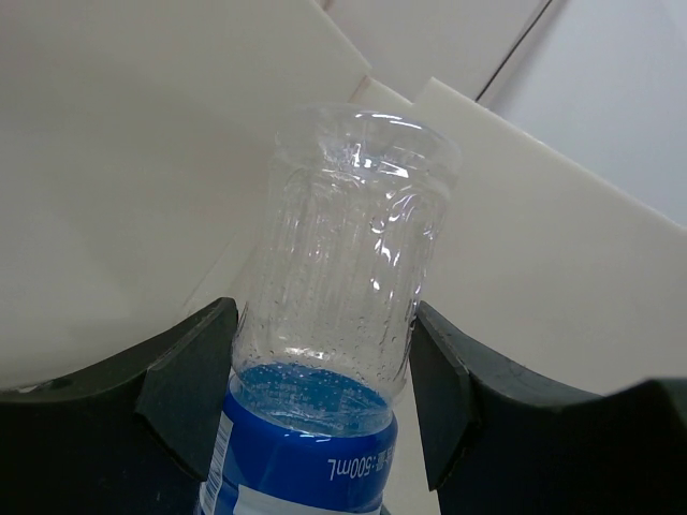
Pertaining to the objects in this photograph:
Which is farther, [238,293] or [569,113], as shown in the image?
[569,113]

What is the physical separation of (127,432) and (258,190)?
508 millimetres

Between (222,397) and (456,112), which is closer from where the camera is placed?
(222,397)

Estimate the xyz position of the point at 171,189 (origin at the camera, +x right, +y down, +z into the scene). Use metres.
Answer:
(-0.179, -0.079, 0.459)

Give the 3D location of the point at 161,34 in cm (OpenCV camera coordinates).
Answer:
(-14.5, -18.9, 34.8)

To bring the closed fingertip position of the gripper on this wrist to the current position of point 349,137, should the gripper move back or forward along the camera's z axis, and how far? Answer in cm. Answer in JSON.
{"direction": "forward", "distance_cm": 3.1}

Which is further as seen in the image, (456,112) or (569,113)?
(569,113)

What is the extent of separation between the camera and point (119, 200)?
16.58 inches

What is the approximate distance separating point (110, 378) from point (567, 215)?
481mm

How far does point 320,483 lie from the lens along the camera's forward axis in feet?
0.36

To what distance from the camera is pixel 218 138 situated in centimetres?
46.0

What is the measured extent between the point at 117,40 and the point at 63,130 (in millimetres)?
85

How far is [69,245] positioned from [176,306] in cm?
21.0

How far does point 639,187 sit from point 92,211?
0.93 meters

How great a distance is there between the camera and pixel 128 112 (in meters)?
0.37

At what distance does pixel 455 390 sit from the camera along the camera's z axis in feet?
0.28

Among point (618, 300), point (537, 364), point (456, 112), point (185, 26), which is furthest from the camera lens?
point (456, 112)

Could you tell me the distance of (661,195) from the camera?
80.0 cm

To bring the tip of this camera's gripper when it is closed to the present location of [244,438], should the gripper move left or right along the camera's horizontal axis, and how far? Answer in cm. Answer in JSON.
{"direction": "left", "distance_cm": 1.9}

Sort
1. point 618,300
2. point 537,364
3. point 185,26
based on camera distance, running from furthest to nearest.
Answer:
1. point 537,364
2. point 618,300
3. point 185,26

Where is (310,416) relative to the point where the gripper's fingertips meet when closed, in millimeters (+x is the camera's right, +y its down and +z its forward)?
(-2, 27, -32)

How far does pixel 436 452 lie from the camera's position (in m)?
0.10

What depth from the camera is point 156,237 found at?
1.609 ft

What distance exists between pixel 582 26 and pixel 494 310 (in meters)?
0.78

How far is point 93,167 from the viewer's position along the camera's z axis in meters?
0.38

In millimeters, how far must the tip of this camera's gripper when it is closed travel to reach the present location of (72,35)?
301

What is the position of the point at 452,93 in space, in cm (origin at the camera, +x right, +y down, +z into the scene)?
(14.3, -20.5, 51.1)
